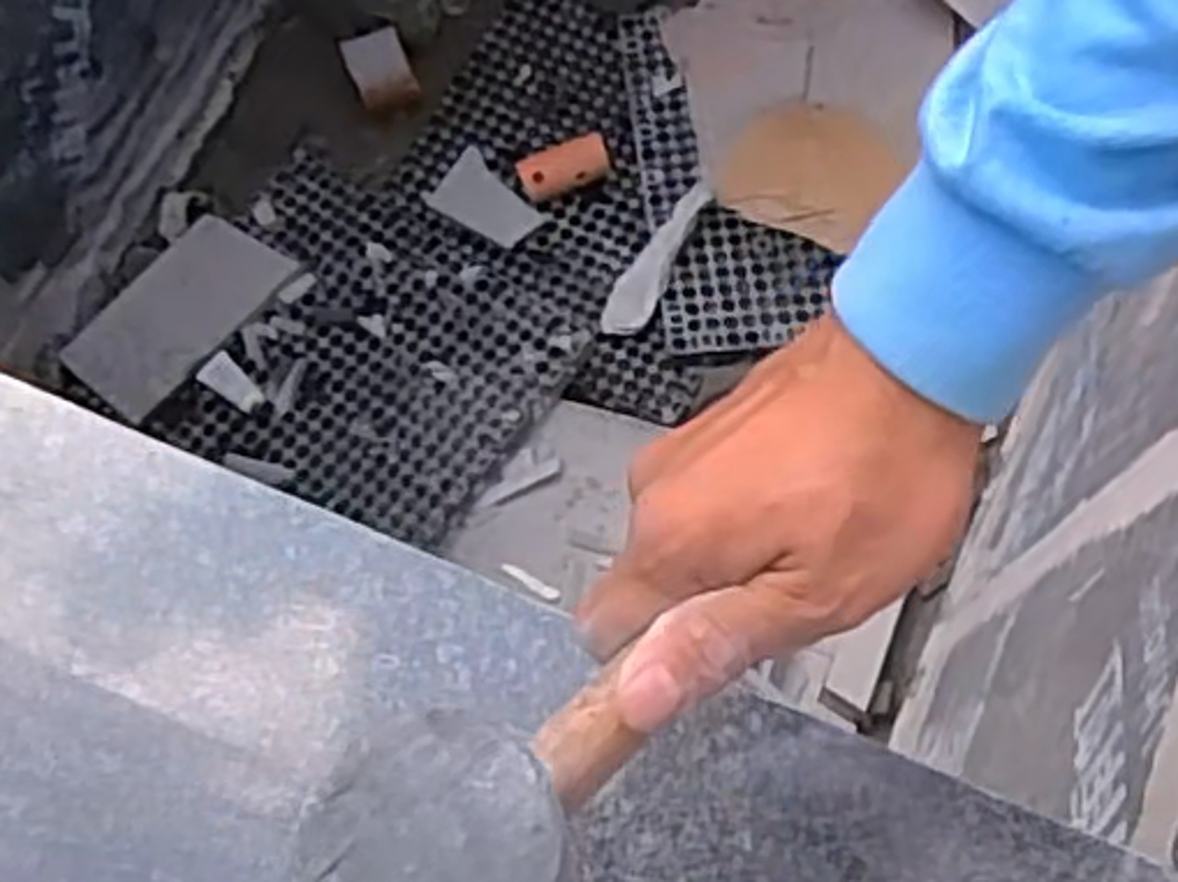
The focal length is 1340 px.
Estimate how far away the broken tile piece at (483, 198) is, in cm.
173.1
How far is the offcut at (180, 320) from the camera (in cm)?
167.0
